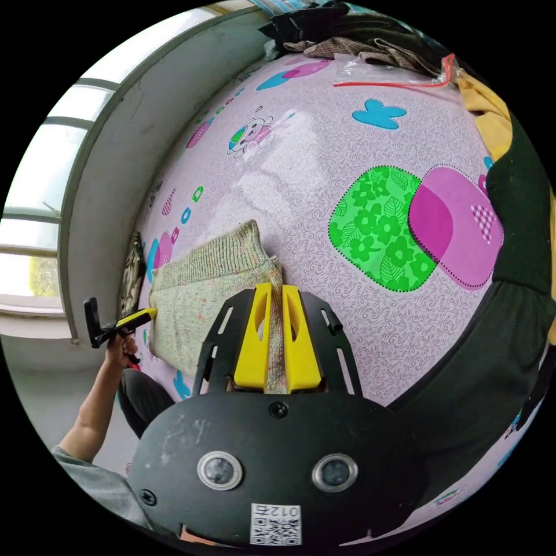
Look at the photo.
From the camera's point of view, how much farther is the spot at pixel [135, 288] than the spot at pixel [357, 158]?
16.1in
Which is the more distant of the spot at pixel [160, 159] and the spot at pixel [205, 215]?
The spot at pixel [160, 159]
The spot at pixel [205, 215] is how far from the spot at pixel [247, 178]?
5.8in
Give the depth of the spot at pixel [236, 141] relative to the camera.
13.4in
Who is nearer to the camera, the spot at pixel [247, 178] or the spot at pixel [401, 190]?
The spot at pixel [401, 190]
